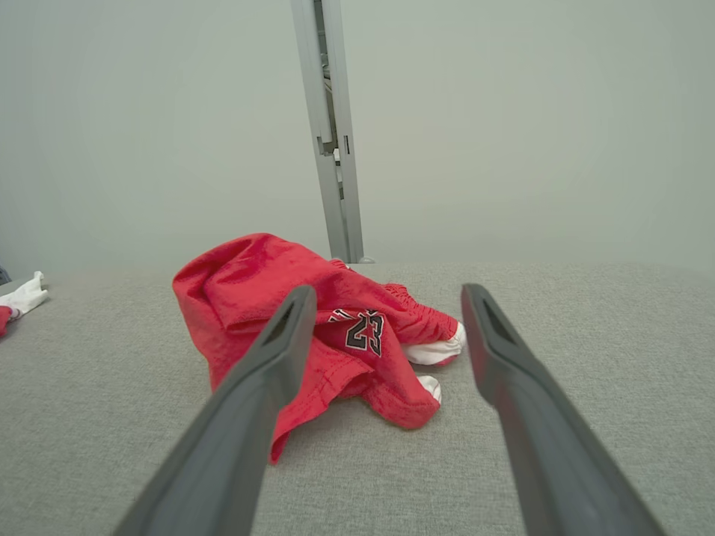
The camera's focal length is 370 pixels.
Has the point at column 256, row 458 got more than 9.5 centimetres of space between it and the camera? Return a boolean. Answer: false
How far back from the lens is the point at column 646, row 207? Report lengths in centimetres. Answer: Maybe 66.9 centimetres.
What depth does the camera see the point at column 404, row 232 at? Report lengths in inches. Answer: It's about 30.8 inches away.
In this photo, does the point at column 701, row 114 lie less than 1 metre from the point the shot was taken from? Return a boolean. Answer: true
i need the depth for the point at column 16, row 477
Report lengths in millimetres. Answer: It's roughly 259 millimetres from the lens.
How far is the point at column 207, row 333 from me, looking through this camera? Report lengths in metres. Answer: 0.253 metres from the camera.
